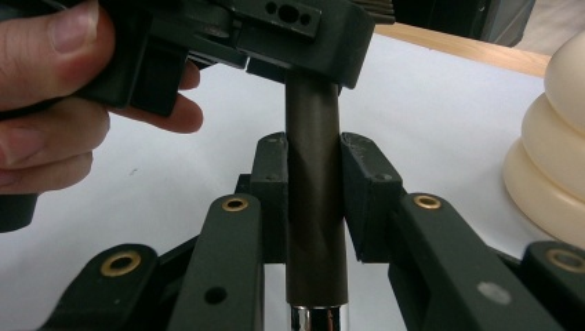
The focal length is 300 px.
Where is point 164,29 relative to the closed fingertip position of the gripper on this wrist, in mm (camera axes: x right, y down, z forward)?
(-60, -61, 8)

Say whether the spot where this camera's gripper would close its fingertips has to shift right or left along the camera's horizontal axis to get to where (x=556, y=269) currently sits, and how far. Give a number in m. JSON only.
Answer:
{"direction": "right", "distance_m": 0.040}

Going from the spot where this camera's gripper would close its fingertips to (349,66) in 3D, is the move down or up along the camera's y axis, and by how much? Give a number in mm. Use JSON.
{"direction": "up", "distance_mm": 35}

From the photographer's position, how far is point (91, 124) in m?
0.120

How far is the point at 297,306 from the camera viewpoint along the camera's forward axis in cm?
8.7

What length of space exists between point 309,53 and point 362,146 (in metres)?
0.032

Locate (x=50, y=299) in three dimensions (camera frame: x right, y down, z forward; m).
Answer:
(-0.153, 0.085, 0.188)

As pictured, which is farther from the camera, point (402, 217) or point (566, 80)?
point (566, 80)

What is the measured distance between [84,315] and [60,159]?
99 mm

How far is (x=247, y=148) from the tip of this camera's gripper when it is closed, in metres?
0.174

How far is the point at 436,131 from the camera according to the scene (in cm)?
26.1

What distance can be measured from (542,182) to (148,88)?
8.39 inches

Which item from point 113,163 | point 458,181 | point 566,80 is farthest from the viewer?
point 113,163

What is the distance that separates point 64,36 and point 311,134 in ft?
0.266

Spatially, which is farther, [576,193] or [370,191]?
[576,193]

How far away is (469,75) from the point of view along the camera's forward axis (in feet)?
1.060

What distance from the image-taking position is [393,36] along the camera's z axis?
0.479 m

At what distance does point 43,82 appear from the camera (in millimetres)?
94

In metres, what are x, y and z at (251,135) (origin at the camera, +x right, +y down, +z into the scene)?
(-0.039, -0.028, 0.290)

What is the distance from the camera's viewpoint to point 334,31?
0.264ft

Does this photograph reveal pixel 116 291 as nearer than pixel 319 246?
Yes

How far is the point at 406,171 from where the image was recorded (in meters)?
0.230

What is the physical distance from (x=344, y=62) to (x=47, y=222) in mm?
270

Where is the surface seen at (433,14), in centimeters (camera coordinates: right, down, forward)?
(57.1, -60.7, 119.9)

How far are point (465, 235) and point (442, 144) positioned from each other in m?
0.211

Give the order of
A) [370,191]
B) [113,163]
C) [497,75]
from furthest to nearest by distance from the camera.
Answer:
[497,75] > [113,163] > [370,191]

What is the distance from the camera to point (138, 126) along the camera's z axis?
0.325 m
